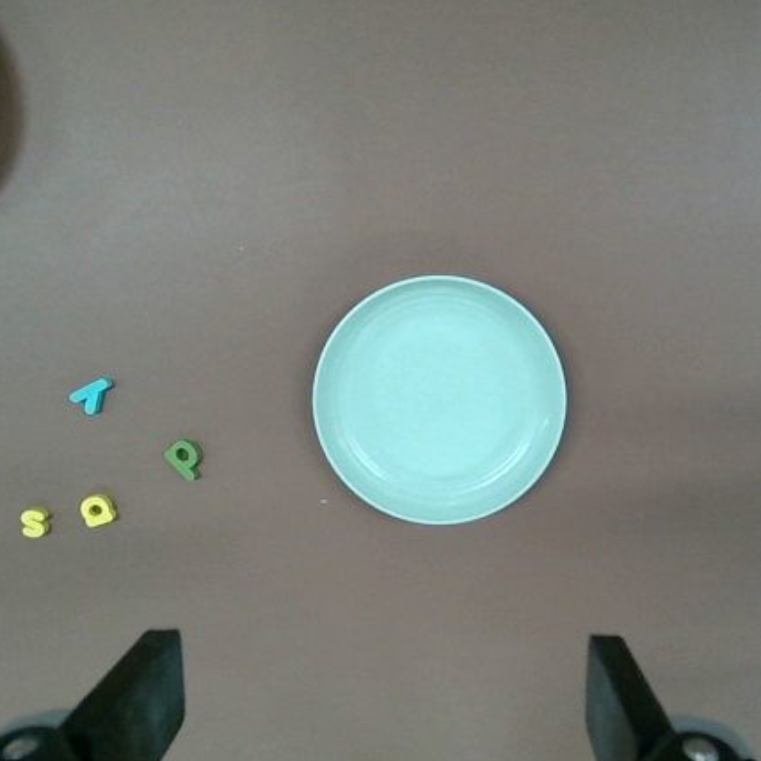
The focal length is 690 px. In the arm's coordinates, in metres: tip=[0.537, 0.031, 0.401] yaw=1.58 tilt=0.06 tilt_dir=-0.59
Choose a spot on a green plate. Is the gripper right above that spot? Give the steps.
Green plate: at (440, 402)
Spot straight below the gripper: (434, 392)
Offset right in the image: about 0.005 m
Offset up in the image: about -0.009 m
Image right, in the arm's axes = (cos(yaw), sin(yaw)) = (cos(1.58), sin(1.58)) = (-0.009, 1.000)
Image up, in the arm's axes = (-sin(yaw), cos(yaw)) = (-1.000, -0.009)
Move = offset right * image right + offset up * image up = 0.005 * (-0.009, 1.000) + (-0.009) * (-1.000, -0.009) = (0.009, 0.005) m
New position = tip + move = (0.537, 0.031) + (0.009, 0.005) = (0.546, 0.036) m
Distance to move = sqrt(0.009^2 + 0.005^2) = 0.010 m
Lined up (within 0.02 m)? 0.010 < 0.02, so yes
